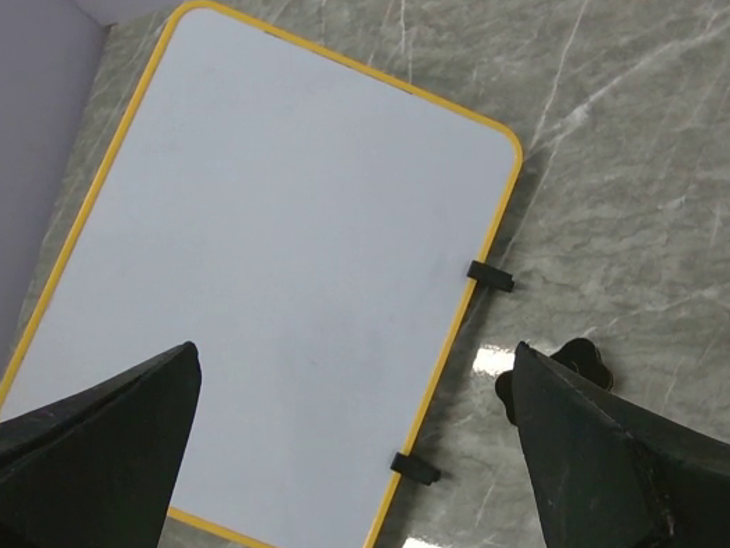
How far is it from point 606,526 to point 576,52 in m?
0.435

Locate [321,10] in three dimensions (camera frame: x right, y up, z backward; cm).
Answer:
(-4.8, 29.6, -62.2)

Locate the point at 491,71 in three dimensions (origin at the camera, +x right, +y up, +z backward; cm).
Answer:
(11.0, 17.5, -47.7)

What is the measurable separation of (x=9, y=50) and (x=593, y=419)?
955 mm

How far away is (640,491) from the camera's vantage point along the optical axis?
0.253 feet

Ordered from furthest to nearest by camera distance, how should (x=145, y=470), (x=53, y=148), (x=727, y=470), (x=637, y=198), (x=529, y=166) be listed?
(x=53, y=148), (x=529, y=166), (x=637, y=198), (x=145, y=470), (x=727, y=470)

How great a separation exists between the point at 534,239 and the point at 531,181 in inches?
1.94

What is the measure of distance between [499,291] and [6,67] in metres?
0.784

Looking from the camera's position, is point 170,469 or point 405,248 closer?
point 170,469

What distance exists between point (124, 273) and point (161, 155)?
0.291 feet

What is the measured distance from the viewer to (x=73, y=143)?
2.844ft

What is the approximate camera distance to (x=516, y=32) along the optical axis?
1.561 ft

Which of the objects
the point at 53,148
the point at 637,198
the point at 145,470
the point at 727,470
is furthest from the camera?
the point at 53,148

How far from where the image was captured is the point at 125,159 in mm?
394

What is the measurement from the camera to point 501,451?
1.233 feet

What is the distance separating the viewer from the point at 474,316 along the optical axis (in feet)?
1.367

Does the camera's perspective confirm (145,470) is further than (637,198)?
No

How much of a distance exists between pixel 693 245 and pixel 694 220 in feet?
0.058

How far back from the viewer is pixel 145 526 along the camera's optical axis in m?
0.114

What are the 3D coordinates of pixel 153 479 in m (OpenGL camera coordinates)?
(-0.046, -0.045, -0.118)

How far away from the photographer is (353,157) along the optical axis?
1.334 feet

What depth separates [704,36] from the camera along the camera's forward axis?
39.0cm

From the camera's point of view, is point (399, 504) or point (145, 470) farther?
point (399, 504)
